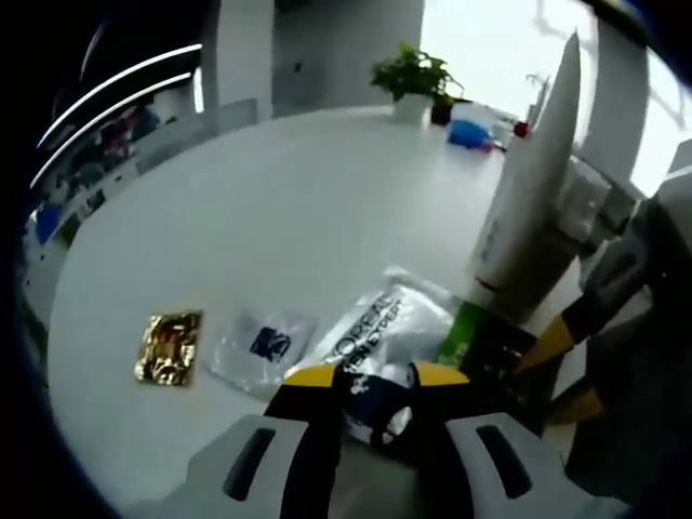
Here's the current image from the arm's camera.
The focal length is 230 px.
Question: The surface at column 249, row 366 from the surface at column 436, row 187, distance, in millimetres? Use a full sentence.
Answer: The direct distance between the surface at column 249, row 366 and the surface at column 436, row 187 works out to 308 mm.

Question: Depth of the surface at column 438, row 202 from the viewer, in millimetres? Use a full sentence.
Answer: Looking through the camera, the surface at column 438, row 202 is about 273 mm away.

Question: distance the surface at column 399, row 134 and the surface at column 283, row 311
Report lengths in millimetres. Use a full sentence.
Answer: The surface at column 399, row 134 and the surface at column 283, row 311 are 605 mm apart.

